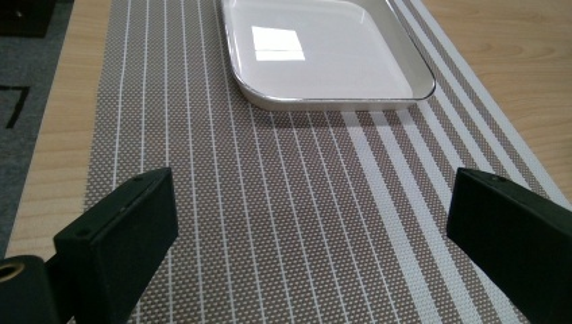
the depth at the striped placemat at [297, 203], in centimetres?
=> 16.1cm.
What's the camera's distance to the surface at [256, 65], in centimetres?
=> 21.1cm.
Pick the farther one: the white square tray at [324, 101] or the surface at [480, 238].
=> The white square tray at [324, 101].
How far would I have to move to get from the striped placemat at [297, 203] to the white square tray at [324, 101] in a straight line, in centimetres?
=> 6.7cm.
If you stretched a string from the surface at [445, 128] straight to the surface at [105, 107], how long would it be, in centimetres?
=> 22.9cm.
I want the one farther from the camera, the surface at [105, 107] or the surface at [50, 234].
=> The surface at [105, 107].
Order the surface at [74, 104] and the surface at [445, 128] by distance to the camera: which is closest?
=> The surface at [74, 104].
